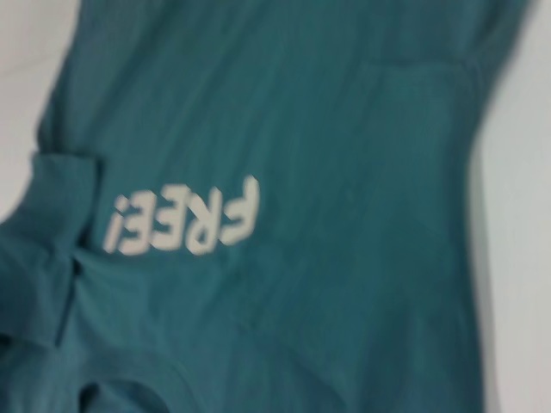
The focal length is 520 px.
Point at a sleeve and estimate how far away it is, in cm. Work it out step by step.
Location: (40, 234)
Endpoints: (15, 338), (61, 155)
Size in the image = √((61 - 15)² + (338 - 155)²) = 189 px
Real size ≈ 18.5 cm
Distance from the camera = focal length · real size / size in the image = 520 · 18.5 / 189 = 50.9 cm
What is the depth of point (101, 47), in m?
0.59
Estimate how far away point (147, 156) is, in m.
0.47
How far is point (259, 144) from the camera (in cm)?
39.0
